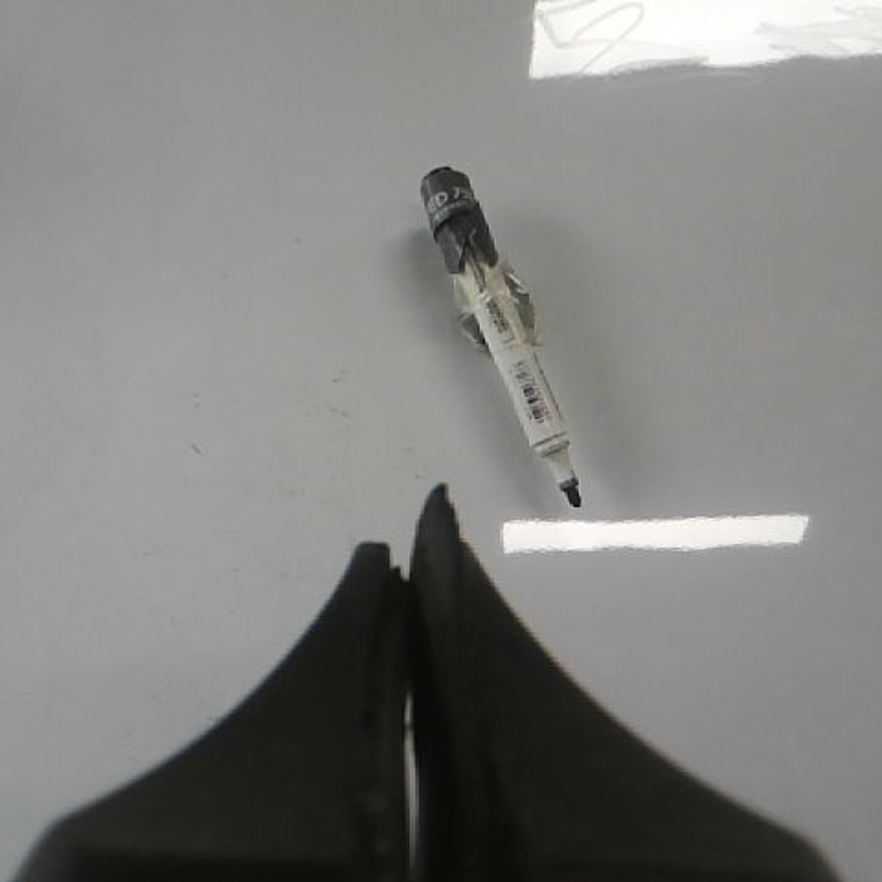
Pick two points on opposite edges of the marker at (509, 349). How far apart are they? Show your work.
True span ≈ 12.9 cm
Edges: (442, 168), (563, 492)
Span in the image = √((563 - 442)² + (492 - 168)²) = 346 px
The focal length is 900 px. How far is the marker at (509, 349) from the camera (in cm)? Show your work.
Depth = focal length × true span / span in the image = 900 × 12.9 / 346 = 33.6 cm
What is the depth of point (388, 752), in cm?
7.4
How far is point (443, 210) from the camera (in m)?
0.34
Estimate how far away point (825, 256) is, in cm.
36.1
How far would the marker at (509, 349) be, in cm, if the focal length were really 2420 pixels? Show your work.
Depth = focal length × true span / span in the image = 2420 × 12.9 / 346 = 90.2 cm
